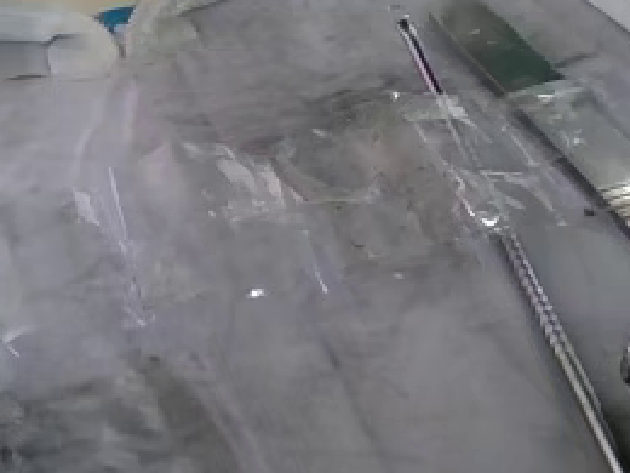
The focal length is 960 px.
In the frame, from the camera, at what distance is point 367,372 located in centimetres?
10.9

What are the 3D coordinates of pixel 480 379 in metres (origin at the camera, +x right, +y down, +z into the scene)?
(0.018, 0.016, 0.107)

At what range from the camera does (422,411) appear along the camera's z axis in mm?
105

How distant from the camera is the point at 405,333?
0.113m

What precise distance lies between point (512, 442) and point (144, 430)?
1.56 inches

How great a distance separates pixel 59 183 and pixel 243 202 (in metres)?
0.028

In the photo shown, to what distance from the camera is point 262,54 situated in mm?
162

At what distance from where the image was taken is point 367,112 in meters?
0.146

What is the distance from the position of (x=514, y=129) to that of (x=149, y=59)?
6.3 centimetres

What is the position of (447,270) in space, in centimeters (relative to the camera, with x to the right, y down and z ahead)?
(1.6, 0.4, 11.9)

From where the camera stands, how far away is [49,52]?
0.550 ft

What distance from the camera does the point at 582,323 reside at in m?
0.113

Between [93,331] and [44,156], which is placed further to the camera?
[44,156]

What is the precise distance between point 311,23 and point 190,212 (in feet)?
0.176

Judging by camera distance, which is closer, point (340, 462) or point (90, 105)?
point (340, 462)

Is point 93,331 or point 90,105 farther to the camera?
point 90,105

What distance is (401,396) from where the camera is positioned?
0.107 meters

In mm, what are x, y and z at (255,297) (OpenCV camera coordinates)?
(-7, 8, 118)

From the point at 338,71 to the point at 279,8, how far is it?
2.5 cm

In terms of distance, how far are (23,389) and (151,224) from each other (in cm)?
3.1

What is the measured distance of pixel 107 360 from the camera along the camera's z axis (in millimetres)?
111
